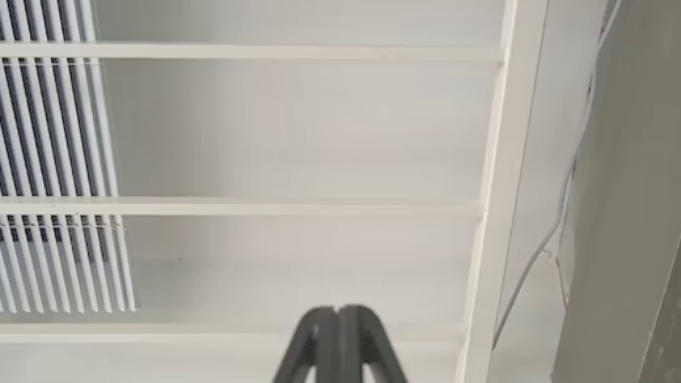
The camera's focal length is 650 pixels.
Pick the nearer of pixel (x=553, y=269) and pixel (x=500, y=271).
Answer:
pixel (x=500, y=271)
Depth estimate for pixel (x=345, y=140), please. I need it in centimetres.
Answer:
104.2 centimetres
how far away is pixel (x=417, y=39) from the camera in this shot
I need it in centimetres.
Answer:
99.4 centimetres
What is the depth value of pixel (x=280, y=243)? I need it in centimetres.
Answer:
107.7 centimetres
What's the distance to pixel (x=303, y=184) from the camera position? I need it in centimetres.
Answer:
106.0 centimetres
